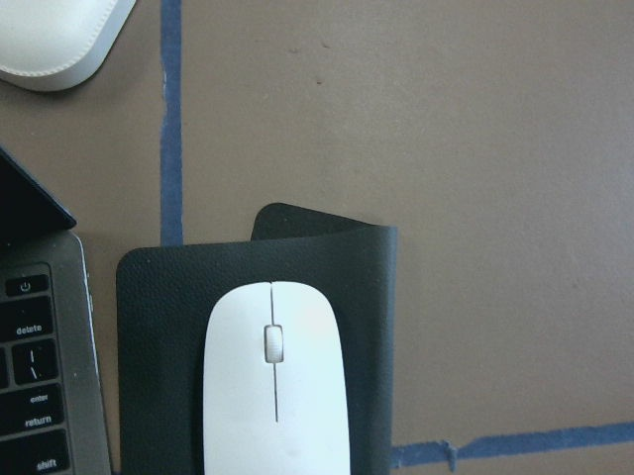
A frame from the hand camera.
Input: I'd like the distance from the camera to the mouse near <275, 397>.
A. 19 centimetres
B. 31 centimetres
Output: A.
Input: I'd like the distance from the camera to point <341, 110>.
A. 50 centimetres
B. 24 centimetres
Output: B.
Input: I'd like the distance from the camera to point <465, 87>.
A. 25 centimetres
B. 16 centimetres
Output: A.
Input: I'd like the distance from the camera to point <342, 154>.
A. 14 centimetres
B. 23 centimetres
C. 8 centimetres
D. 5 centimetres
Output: B.
